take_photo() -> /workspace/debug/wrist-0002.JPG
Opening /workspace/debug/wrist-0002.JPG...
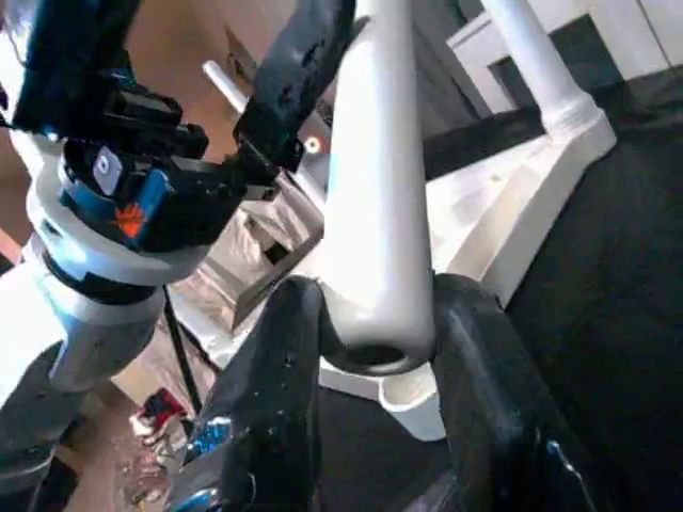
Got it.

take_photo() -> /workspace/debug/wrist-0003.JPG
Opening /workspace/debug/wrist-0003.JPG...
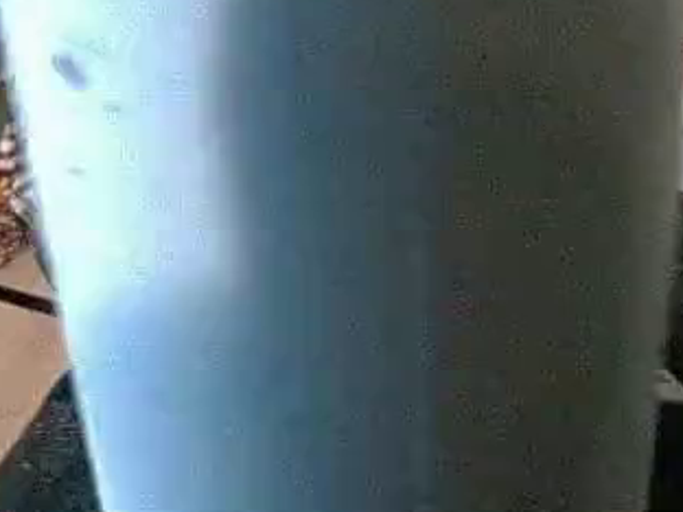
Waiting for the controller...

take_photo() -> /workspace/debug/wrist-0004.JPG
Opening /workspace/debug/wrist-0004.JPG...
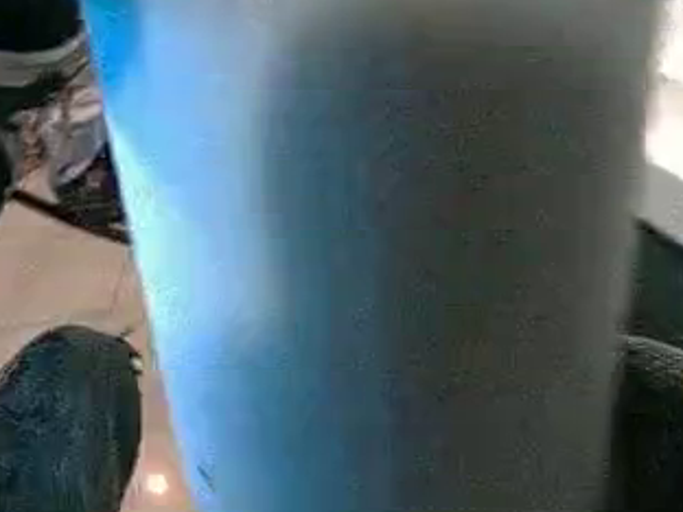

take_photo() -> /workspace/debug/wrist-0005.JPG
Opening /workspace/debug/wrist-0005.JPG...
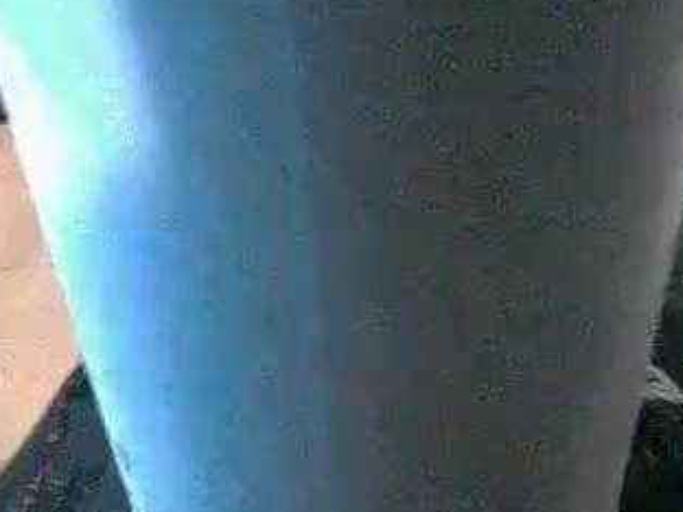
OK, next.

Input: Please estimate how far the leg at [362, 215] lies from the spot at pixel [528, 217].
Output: 0.4 in
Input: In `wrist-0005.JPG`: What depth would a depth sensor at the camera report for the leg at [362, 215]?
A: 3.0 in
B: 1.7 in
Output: B
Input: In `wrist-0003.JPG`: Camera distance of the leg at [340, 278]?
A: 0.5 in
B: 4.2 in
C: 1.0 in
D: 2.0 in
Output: D
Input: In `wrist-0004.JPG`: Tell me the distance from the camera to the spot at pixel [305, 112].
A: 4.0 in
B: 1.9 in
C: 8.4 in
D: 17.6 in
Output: B
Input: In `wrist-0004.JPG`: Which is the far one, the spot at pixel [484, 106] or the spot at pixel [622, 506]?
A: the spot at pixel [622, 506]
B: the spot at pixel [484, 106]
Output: A
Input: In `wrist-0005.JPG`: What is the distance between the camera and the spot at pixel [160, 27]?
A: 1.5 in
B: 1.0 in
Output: A
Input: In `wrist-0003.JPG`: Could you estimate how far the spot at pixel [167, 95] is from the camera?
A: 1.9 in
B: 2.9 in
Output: A
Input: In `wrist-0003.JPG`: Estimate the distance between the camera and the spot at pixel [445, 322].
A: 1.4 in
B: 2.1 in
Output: B
